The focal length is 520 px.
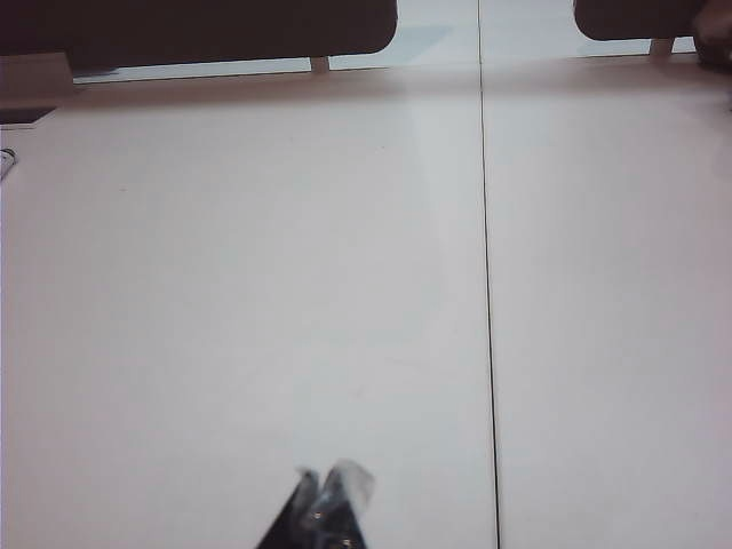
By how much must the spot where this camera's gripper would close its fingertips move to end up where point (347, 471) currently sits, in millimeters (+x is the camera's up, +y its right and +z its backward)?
(-47, -2, -125)

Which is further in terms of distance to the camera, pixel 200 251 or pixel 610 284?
pixel 200 251

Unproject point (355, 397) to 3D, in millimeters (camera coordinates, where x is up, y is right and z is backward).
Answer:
(-60, -8, -251)

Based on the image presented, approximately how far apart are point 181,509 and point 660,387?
0.713ft

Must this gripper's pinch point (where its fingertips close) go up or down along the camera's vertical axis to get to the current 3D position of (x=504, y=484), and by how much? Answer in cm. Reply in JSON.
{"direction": "down", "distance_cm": 4.8}

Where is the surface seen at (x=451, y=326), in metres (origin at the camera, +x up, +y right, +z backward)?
(-0.029, 0.043, -0.284)

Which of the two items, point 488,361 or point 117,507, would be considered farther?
point 488,361

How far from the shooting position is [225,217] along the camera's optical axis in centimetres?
39.9

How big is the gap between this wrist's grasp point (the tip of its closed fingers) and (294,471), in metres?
0.139

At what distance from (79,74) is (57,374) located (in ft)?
1.950

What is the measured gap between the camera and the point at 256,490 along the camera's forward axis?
0.716ft

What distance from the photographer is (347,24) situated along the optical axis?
2.025ft

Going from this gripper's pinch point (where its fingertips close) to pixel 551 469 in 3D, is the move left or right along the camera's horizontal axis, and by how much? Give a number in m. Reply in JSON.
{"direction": "right", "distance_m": 0.082}

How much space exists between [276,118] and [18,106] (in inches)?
14.97

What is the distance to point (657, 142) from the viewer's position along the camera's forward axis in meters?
0.433

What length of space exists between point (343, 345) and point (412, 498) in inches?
3.63

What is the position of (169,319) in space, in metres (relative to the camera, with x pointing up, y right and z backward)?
(-0.028, -0.120, -0.310)

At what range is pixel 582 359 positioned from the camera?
0.257 meters

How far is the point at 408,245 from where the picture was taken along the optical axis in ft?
1.140

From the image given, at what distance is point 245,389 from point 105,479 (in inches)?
2.76

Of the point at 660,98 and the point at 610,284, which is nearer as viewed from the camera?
the point at 610,284

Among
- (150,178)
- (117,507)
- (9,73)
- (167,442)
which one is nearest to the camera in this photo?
(117,507)

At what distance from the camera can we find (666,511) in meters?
0.196

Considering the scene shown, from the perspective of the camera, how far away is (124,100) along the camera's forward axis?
652 millimetres

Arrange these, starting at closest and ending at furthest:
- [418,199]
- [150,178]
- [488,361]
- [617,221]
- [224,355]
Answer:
[488,361]
[224,355]
[617,221]
[418,199]
[150,178]

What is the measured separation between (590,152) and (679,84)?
19.1 centimetres

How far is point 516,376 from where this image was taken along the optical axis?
0.253 m
